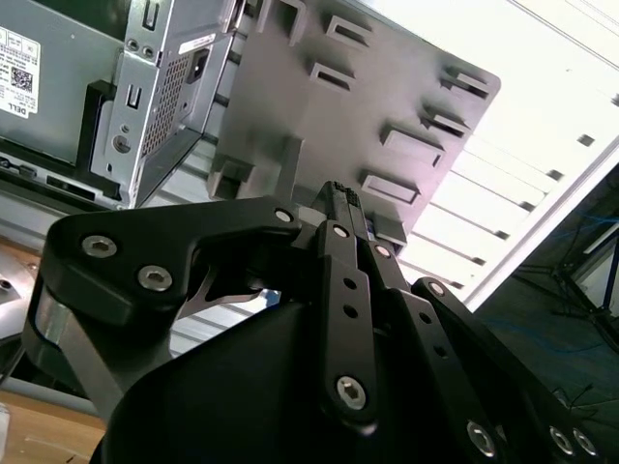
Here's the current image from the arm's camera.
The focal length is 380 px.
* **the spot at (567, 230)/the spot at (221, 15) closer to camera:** the spot at (221, 15)
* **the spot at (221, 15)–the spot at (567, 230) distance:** 136 centimeters
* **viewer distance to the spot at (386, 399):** 8 centimeters
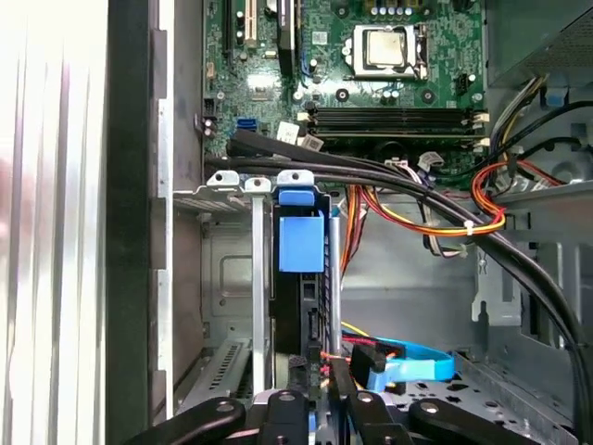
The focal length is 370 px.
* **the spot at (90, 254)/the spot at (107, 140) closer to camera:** the spot at (107, 140)
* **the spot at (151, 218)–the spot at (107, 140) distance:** 4 centimeters
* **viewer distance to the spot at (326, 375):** 17 centimeters
